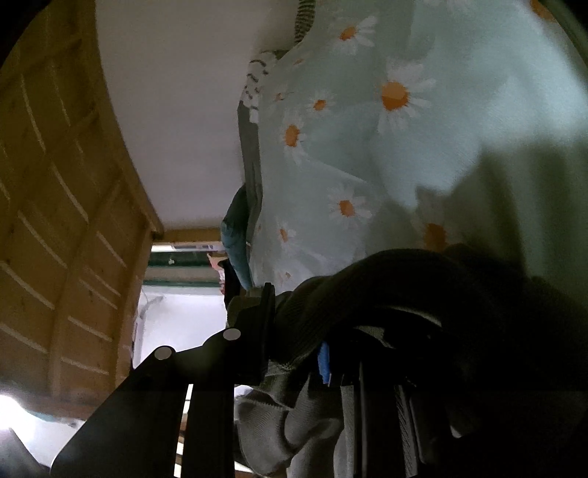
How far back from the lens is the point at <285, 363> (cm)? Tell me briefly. In camera coordinates, the point at <285, 363> has a depth of 7.8 cm.
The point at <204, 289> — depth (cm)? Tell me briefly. The camera sees the point at <204, 289> at a depth of 195.4 cm.
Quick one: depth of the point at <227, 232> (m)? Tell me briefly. Seen from the camera, the point at <227, 232> lies at a depth of 0.877 m.
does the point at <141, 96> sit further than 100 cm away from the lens No
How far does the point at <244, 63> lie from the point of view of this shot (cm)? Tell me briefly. From the lens, the point at <244, 63> is about 57.6 cm away.
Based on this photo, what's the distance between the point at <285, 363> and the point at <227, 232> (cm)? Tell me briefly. The point at <285, 363> and the point at <227, 232> sit about 84.2 cm from each other.
